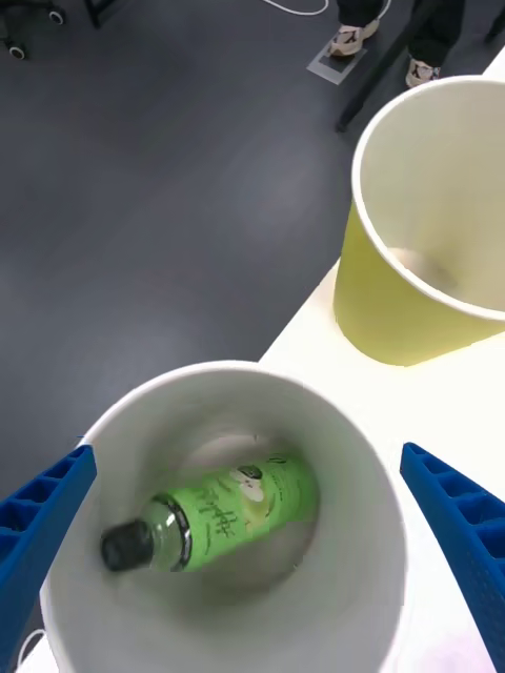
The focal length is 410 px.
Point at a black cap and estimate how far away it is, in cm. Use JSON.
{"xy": [130, 545], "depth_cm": 29.5}
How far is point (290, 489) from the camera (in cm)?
39.4
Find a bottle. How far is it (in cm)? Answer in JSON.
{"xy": [194, 527], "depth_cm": 32.7}
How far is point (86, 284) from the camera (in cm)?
133.5
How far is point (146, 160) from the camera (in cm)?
148.8
